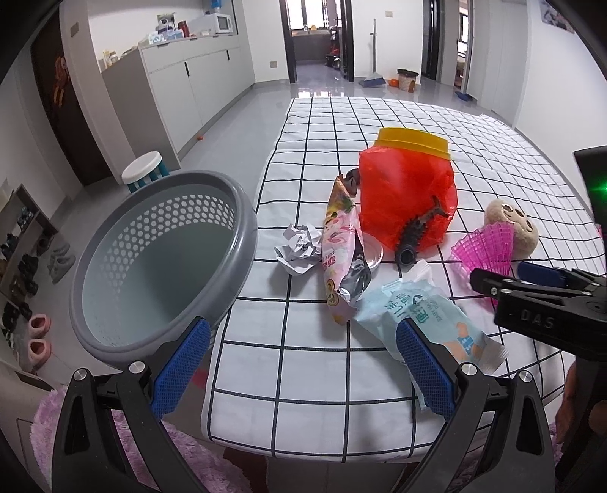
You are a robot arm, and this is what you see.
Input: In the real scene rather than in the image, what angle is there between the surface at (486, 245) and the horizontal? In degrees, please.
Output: 71 deg
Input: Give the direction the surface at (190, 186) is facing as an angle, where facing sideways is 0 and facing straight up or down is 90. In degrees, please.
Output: 8 deg
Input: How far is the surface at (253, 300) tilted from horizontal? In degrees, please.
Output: 0 deg
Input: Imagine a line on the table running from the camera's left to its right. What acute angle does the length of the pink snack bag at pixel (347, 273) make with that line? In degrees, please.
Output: 88 deg
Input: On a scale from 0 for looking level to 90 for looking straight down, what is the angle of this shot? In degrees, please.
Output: 51 deg
